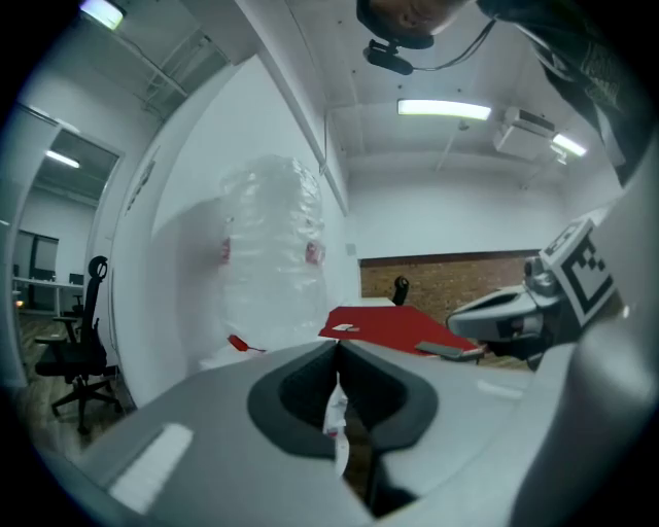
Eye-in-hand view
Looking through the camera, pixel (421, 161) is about 200.0 centimeters away.
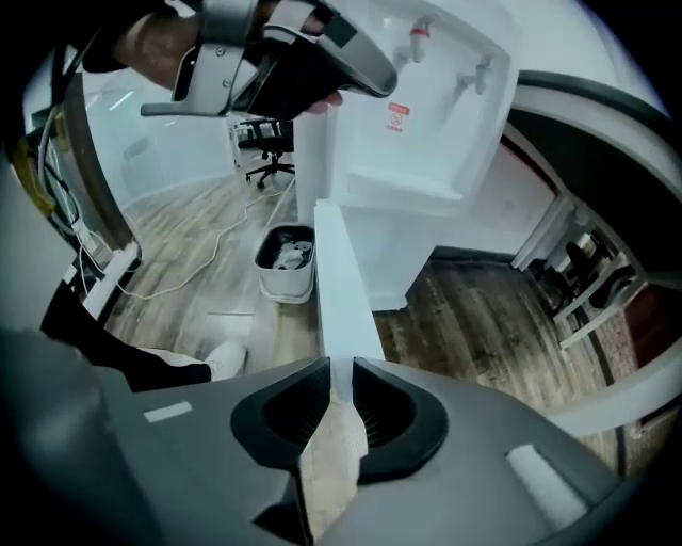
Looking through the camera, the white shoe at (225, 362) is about 38.7 centimeters away.
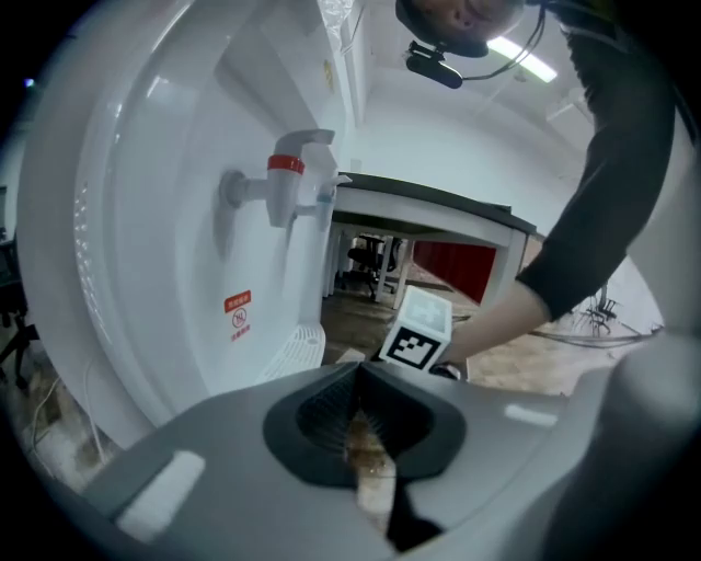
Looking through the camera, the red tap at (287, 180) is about 8.8 centimeters away.
